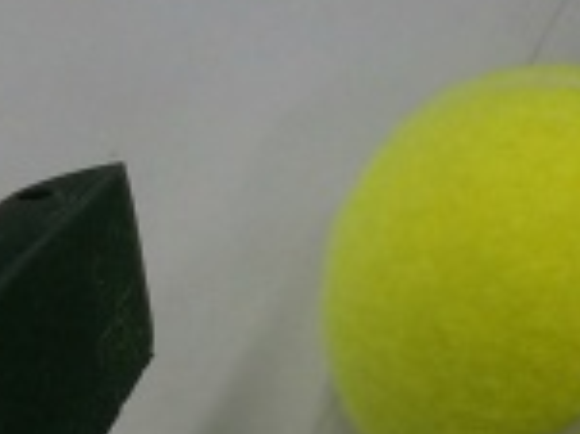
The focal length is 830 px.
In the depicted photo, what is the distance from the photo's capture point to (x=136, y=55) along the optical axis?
17.6 centimetres

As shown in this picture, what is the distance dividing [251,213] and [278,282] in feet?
0.050

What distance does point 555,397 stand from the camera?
0.086 metres

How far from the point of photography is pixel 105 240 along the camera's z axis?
9.2 centimetres

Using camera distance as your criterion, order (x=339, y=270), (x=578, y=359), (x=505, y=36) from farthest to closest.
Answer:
(x=505, y=36) > (x=339, y=270) > (x=578, y=359)

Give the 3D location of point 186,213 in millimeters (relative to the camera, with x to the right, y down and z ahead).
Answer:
(-18, 0, 158)

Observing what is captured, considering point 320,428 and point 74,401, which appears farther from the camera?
point 320,428

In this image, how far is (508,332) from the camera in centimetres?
8.8

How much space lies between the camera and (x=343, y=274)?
106mm

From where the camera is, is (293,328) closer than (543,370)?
No

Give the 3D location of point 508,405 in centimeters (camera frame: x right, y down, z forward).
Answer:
(2.4, 2.1, 8.9)

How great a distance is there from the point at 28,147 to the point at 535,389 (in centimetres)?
10.9

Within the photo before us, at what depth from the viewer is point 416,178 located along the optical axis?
10.0 cm

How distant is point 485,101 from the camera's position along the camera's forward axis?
103 mm

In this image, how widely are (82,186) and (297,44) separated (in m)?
0.098

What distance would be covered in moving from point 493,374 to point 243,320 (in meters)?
0.066

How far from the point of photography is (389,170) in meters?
0.105

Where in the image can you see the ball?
(558, 297)
